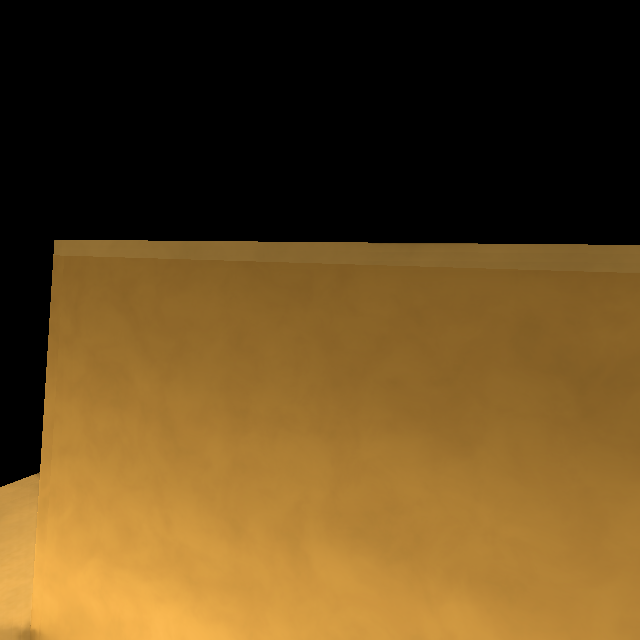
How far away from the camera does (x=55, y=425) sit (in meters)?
2.22

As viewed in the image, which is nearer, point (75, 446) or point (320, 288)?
point (320, 288)

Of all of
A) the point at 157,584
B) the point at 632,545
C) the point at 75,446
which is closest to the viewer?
the point at 632,545

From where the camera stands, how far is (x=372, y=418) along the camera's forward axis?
1.55 metres

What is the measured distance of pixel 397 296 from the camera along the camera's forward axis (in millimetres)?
1515

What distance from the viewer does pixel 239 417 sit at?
5.817 feet

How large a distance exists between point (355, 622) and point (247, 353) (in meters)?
1.32

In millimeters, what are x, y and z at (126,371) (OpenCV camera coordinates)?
(-1124, 299, 2024)

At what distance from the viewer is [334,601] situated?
160.3 cm

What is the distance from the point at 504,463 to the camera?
4.512ft

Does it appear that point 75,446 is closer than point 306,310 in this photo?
No

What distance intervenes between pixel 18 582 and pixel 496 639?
355.7 centimetres

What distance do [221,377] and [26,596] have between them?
2.70 m

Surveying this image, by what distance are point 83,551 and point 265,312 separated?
75.25 inches

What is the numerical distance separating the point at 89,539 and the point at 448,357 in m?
2.36

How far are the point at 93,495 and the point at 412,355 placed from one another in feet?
6.81

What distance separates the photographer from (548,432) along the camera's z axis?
52.23 inches

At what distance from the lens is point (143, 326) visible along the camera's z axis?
198.3 centimetres

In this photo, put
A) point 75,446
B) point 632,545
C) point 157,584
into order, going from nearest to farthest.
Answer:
1. point 632,545
2. point 157,584
3. point 75,446

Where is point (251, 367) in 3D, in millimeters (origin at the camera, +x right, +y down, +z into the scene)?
(-344, 239, 1752)

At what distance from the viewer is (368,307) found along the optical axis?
1557 mm

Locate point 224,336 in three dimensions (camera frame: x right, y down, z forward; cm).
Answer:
(-49.5, 8.5, 180.5)
